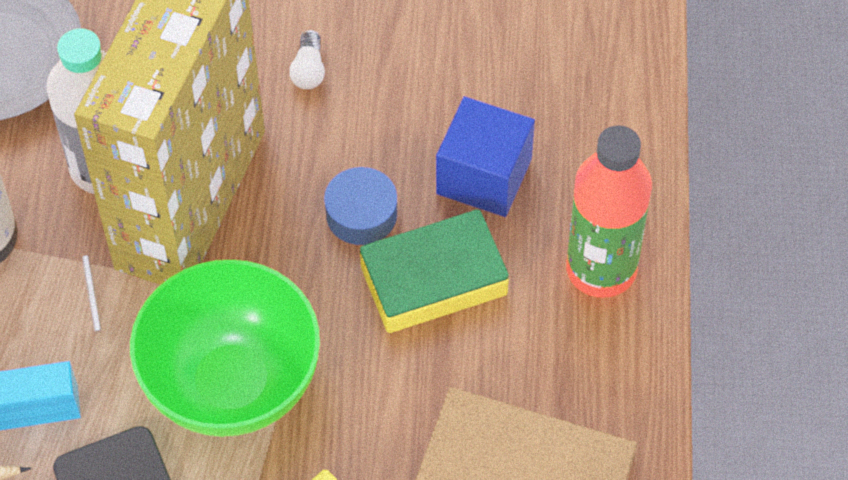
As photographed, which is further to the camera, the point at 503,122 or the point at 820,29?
the point at 820,29

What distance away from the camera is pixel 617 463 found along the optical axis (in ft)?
4.87

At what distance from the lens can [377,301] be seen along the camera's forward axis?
1565mm

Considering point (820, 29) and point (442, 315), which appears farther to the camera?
point (820, 29)

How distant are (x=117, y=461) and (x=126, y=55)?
0.29 m

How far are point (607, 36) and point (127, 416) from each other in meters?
0.50

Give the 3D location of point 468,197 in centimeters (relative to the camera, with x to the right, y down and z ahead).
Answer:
(3.4, -3.3, 161.3)

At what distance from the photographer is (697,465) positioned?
229.3 centimetres

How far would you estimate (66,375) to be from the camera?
1503 millimetres

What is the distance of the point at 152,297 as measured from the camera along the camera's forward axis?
1.51m

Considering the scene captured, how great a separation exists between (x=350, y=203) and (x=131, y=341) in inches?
8.17

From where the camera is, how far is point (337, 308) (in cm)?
157.8

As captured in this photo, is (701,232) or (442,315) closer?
(442,315)

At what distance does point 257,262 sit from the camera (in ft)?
5.25

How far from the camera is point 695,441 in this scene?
2.31 meters

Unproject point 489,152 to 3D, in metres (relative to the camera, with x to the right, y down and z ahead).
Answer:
(0.049, -0.066, 1.579)

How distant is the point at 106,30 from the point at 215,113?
23.6 cm
